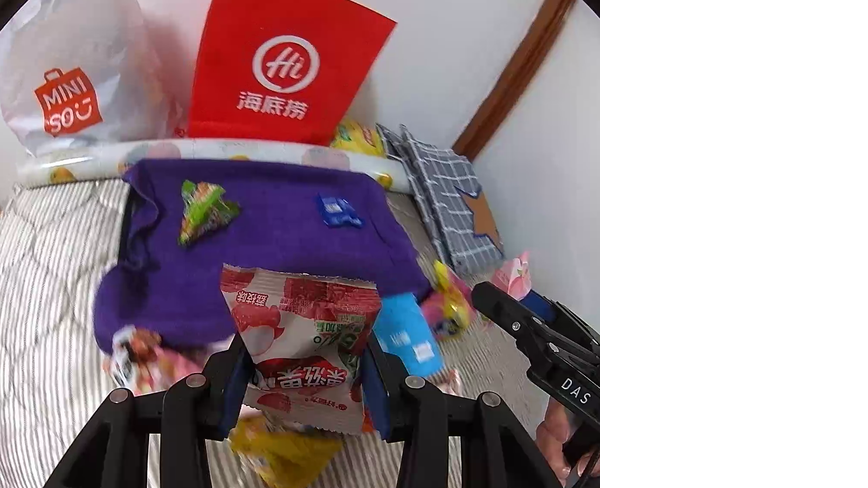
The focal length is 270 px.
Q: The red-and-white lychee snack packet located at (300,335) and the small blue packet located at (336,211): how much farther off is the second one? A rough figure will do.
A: 10 in
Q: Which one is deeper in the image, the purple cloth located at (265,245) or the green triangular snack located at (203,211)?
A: the purple cloth
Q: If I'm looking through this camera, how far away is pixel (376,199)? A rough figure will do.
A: 15 in
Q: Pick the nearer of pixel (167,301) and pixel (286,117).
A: pixel (167,301)
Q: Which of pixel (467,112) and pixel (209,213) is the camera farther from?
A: pixel (467,112)
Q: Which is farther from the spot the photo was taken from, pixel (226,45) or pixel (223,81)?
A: pixel (223,81)
